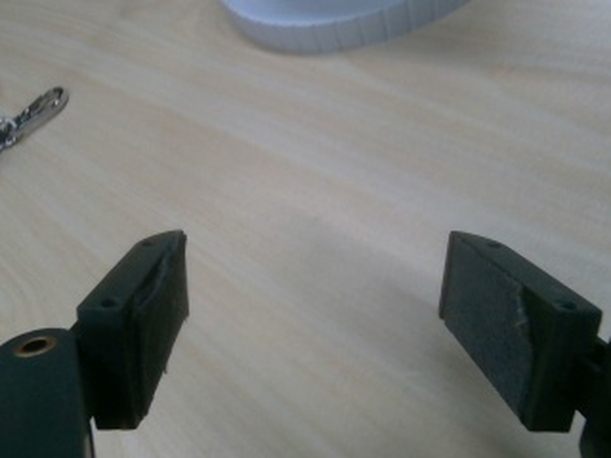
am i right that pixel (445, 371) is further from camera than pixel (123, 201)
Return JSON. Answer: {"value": false}
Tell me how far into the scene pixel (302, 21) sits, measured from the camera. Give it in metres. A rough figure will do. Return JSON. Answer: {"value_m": 0.19}
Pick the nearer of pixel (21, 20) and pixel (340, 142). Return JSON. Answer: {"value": "pixel (340, 142)"}
